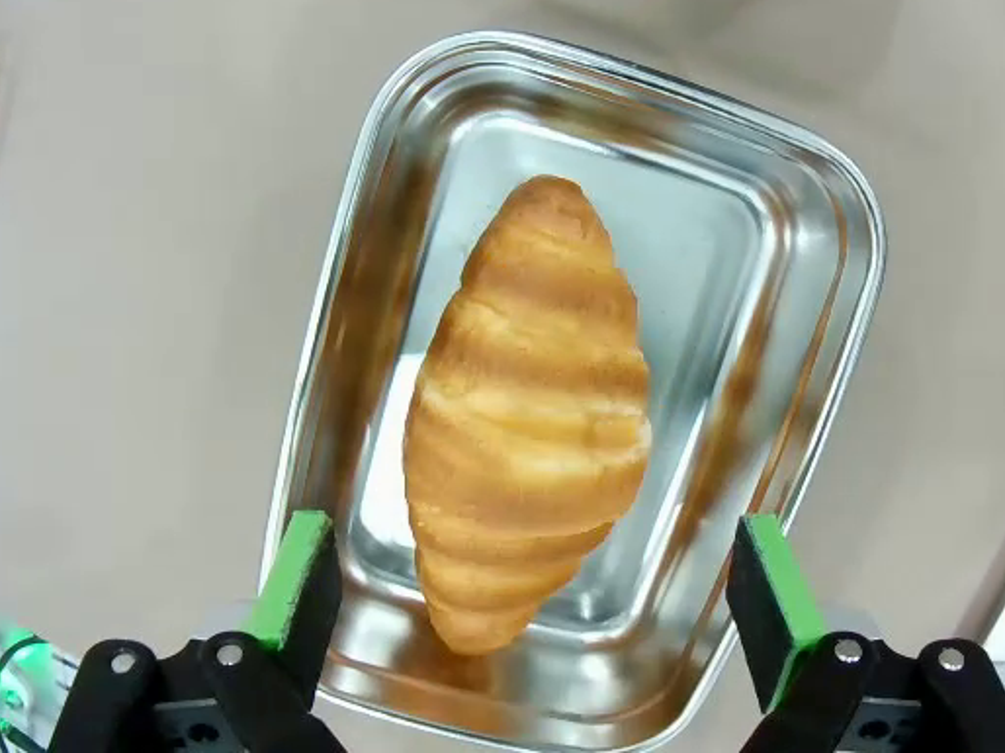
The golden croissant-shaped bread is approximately 0.064 m in width.
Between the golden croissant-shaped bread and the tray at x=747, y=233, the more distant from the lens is the tray.
